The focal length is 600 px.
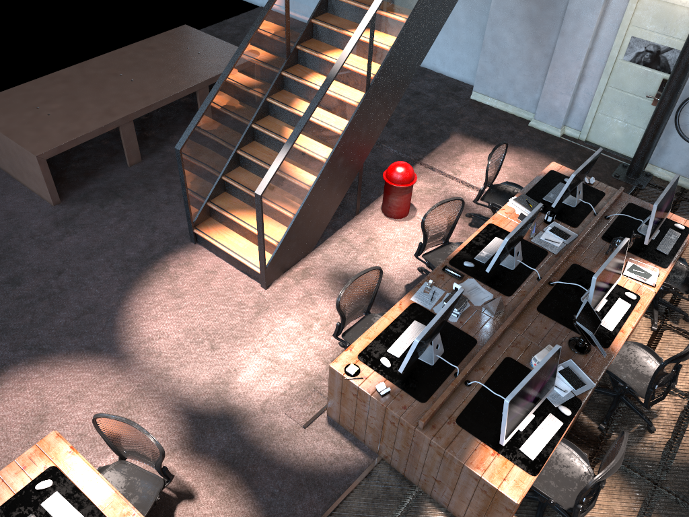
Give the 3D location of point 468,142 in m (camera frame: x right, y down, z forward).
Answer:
(1.84, -1.72, 8.84)

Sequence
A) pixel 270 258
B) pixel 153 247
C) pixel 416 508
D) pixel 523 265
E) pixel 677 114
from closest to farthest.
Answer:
pixel 416 508 → pixel 523 265 → pixel 270 258 → pixel 153 247 → pixel 677 114

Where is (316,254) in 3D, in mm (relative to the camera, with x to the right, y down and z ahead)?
(-323, -43, 6898)

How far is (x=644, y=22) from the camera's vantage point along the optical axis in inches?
304

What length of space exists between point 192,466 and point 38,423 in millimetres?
1443

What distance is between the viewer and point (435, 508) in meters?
4.80

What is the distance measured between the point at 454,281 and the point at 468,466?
6.14ft

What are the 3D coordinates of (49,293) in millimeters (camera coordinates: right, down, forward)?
(-3095, 371, 6259)

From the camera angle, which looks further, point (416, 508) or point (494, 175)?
point (494, 175)

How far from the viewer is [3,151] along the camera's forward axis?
7401 mm

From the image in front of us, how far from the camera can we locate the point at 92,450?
16.4 ft

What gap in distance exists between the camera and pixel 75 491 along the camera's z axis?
401cm

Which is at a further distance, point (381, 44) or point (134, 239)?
point (134, 239)

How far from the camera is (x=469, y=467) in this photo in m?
4.28

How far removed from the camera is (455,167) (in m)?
8.35

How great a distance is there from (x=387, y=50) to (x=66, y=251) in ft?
13.7

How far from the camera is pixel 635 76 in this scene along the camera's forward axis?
26.6ft

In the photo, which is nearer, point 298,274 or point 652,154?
point 298,274

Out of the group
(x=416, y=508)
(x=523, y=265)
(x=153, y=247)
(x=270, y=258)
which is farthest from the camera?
(x=153, y=247)

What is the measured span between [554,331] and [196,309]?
352 centimetres

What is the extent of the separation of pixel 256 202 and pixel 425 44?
285 centimetres

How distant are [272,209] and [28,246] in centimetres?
301

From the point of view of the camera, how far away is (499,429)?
178 inches
